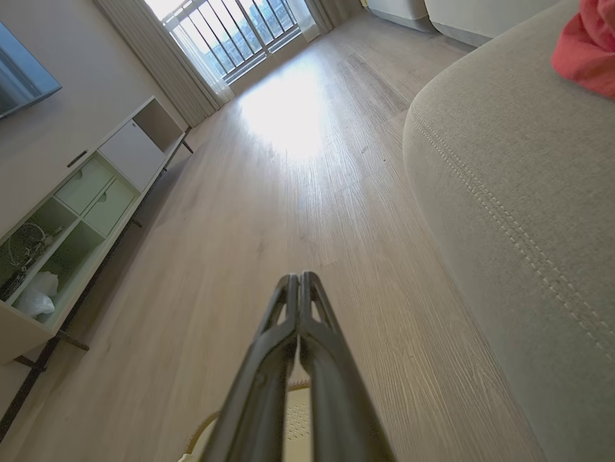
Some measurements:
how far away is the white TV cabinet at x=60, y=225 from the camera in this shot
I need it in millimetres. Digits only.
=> 1366
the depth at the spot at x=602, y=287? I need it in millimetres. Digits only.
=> 164
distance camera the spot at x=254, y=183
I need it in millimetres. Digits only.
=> 1473
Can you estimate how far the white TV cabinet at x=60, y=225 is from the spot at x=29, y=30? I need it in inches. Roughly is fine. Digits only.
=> 65
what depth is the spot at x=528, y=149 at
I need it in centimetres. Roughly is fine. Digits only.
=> 24
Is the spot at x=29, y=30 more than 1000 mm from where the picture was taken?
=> Yep
